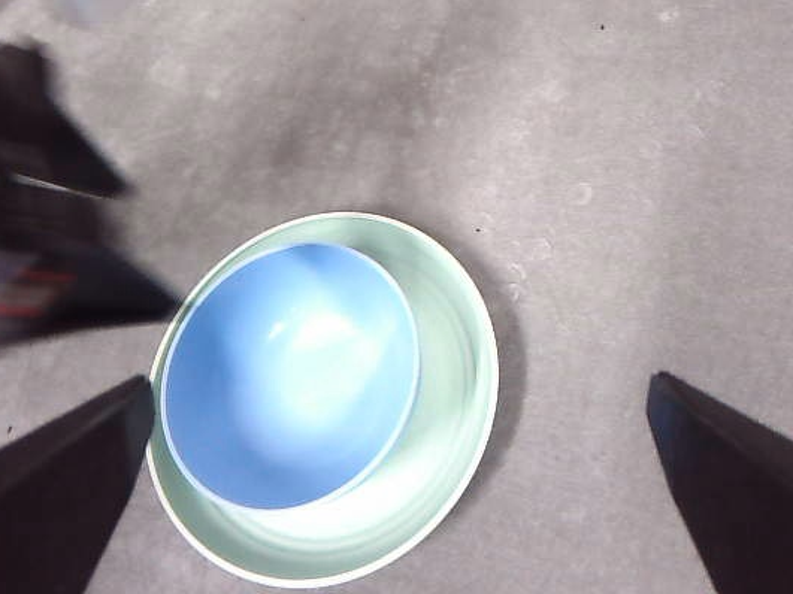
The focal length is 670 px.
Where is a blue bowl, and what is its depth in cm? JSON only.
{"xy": [290, 378], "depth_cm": 39.5}
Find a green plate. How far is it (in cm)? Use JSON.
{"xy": [320, 542], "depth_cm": 35.0}
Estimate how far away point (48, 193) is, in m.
0.288
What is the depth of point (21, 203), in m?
0.278
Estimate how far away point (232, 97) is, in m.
0.513
